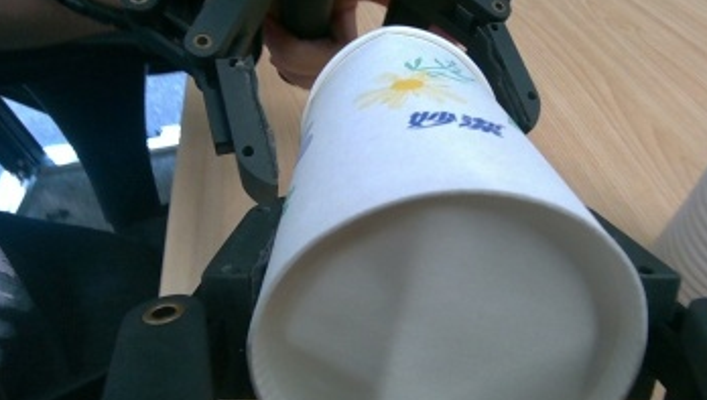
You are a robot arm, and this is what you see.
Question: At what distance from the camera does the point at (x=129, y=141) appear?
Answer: 45.7 centimeters

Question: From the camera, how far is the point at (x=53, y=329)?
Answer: 27.8 centimeters

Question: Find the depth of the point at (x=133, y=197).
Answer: 50.2 centimeters

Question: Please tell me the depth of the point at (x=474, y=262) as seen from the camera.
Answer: 6.3 centimeters

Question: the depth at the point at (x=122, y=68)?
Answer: 40.0 centimeters

